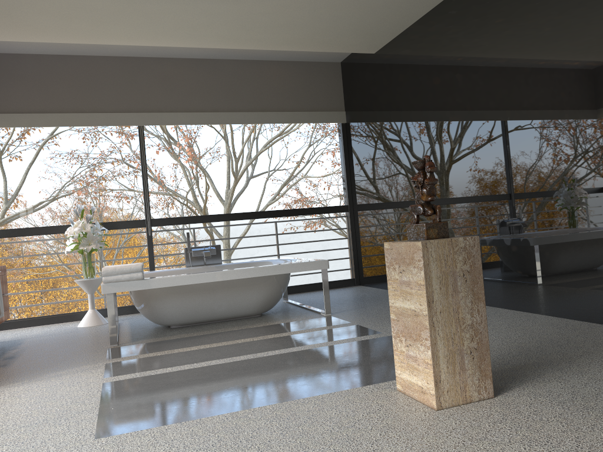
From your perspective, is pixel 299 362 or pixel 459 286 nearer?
pixel 459 286

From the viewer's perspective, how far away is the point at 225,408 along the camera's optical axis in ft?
7.87

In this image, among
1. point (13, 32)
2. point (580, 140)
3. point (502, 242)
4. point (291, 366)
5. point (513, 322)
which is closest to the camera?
point (291, 366)

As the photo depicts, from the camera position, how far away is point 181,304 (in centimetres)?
461

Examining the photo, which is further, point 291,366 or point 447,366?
point 291,366

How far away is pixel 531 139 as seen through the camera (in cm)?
390

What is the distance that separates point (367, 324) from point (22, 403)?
2439 millimetres

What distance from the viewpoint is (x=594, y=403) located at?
207 centimetres

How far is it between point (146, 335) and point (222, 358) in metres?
1.41

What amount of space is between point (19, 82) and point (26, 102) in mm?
235

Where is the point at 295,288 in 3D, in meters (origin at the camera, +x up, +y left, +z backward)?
(-0.86, 0.08, -6.67)

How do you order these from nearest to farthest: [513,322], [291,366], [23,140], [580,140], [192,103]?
[291,366] → [580,140] → [513,322] → [192,103] → [23,140]

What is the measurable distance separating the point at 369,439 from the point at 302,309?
3.33m

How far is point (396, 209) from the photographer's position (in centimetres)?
589

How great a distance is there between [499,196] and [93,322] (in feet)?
13.4

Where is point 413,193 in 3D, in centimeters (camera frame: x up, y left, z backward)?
(28, -118, -552)

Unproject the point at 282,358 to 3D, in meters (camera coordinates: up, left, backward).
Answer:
(-0.86, 0.12, -3.28)

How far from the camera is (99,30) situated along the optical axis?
4.81 meters

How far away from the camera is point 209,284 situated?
15.2ft

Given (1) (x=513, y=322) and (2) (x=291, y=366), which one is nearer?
(2) (x=291, y=366)

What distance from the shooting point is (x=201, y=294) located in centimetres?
463

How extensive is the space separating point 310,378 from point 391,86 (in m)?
3.92

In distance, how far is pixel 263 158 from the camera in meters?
8.52
